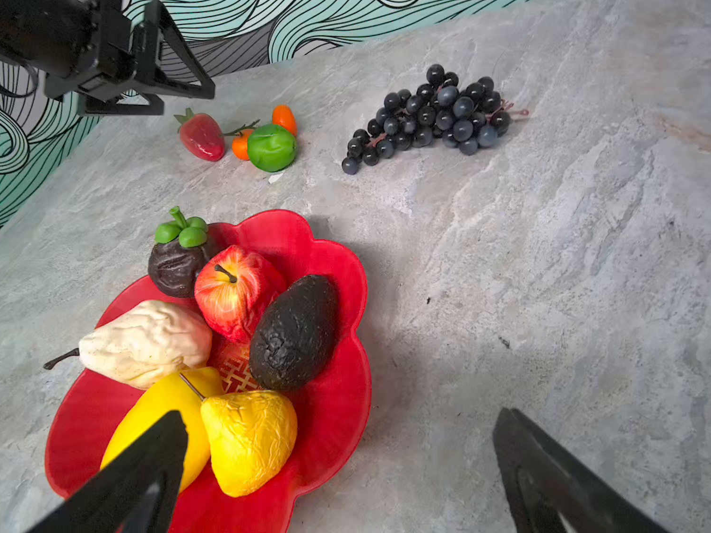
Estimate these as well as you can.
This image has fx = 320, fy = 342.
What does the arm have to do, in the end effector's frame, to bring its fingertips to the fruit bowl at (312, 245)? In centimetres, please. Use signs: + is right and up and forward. [-1.9, -3.2, 17.4]
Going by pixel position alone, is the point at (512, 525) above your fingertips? no
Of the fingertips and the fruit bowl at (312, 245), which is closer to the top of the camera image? the fruit bowl at (312, 245)
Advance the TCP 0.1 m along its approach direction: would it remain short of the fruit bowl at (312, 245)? yes
